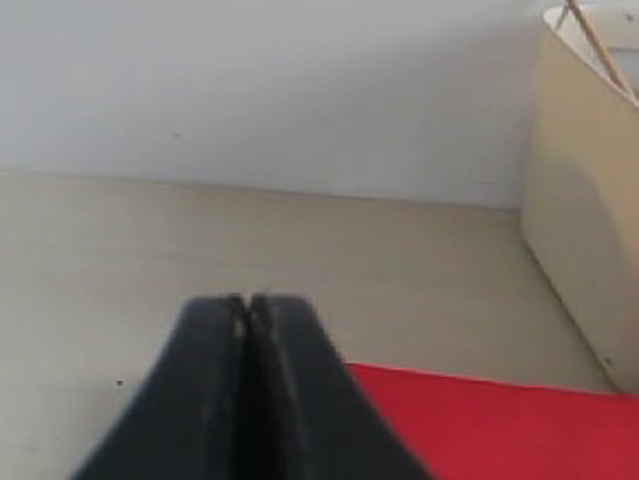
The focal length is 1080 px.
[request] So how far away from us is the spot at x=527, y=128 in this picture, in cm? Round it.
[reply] 70 centimetres
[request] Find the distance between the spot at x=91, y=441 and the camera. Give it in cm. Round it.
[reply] 47 centimetres
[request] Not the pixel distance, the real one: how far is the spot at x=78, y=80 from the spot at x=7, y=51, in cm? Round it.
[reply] 5 centimetres
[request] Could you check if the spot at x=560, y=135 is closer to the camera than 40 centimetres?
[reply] nope
